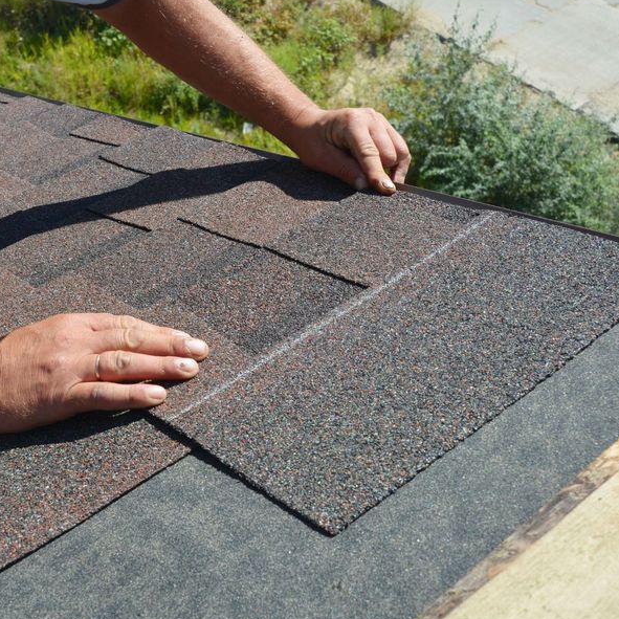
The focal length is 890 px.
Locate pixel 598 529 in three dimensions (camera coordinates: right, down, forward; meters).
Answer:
(0.42, 0.32, 1.30)

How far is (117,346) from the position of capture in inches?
71.0

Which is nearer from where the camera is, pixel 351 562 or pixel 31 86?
pixel 351 562

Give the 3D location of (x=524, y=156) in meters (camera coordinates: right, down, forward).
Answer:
(1.36, -0.97, 5.64)

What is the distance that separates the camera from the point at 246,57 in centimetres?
281

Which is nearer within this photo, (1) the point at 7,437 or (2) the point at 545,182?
(1) the point at 7,437

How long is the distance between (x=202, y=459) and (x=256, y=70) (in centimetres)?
158

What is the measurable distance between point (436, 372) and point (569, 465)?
34 cm

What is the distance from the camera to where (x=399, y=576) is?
131cm

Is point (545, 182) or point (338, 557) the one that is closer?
point (338, 557)

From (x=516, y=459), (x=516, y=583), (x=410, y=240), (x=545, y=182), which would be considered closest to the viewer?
(x=516, y=583)

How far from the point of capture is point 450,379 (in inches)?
66.2

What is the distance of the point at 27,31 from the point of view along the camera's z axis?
8498 mm

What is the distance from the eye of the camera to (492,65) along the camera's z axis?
7536 mm

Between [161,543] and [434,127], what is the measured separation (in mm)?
5483

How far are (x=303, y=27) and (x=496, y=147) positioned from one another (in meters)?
2.95

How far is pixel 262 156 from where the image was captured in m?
3.00

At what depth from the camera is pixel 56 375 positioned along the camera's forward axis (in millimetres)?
1752

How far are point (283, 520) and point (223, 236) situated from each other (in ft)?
3.88

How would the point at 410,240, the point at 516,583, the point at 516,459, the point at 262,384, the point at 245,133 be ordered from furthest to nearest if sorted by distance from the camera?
the point at 245,133 > the point at 410,240 > the point at 262,384 > the point at 516,459 > the point at 516,583

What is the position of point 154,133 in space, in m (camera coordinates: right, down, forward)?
(-0.60, -0.68, 3.41)

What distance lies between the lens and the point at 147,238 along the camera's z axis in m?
2.58

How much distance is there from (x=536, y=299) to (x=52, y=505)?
3.47 ft
